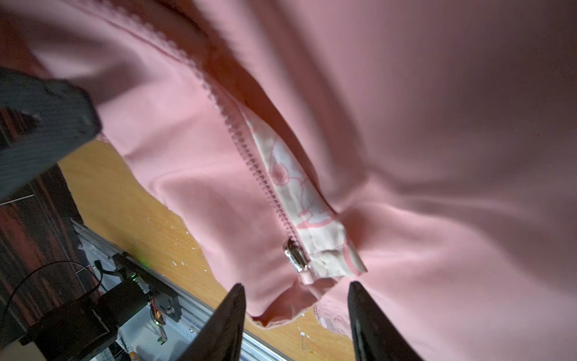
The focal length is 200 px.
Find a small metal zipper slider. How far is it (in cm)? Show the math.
Location: (293, 251)
Edges: (287, 241), (304, 269)
Size in the image = √((304 - 287)² + (269 - 241)²) = 33 px
True size ≈ 2.0 cm
Distance from the camera = focal length · true size / size in the image = 200 · 2.0 / 33 = 12.1 cm
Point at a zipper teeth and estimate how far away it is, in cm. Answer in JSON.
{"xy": [141, 26], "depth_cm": 6.8}
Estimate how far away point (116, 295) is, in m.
0.363
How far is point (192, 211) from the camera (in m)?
0.116
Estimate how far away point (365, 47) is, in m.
0.081
